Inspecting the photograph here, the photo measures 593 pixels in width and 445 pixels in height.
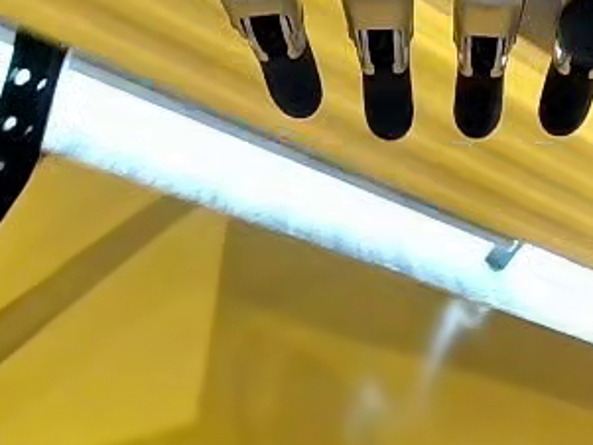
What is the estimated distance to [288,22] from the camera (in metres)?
0.139

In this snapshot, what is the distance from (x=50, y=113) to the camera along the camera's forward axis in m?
0.775

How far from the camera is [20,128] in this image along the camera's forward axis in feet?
2.539

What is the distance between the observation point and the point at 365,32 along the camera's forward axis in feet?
0.477

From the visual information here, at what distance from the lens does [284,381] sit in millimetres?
478

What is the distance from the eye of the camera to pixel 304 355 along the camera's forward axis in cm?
50.6
